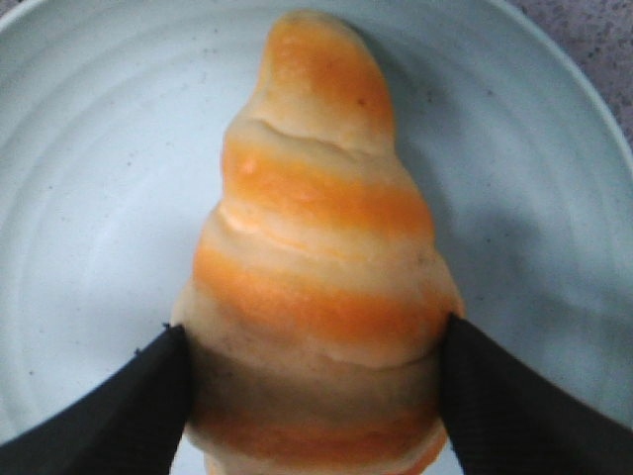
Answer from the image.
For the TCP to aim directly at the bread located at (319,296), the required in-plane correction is 1 millimetre to the left and 24 millimetres up.
